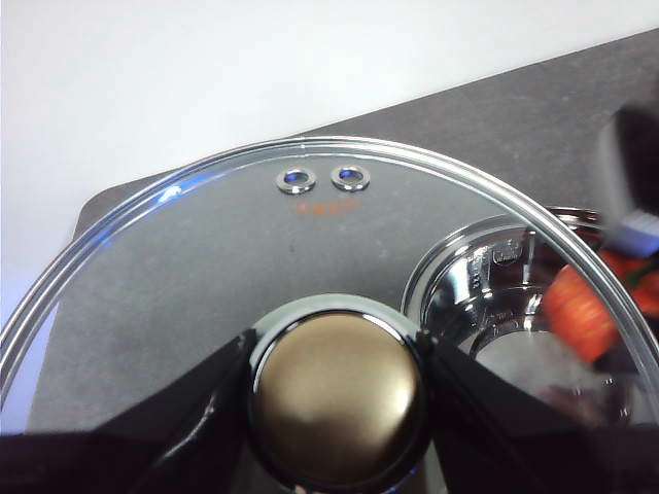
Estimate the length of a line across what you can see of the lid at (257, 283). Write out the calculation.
Real size: about 21.1 cm
Endpoints: (33, 288), (615, 276)
Apparent size = sqrt((615 - 33)^2 + (288 - 276)^2) = 582 px
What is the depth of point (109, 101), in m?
0.738
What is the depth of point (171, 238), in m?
0.719
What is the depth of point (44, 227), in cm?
85.7
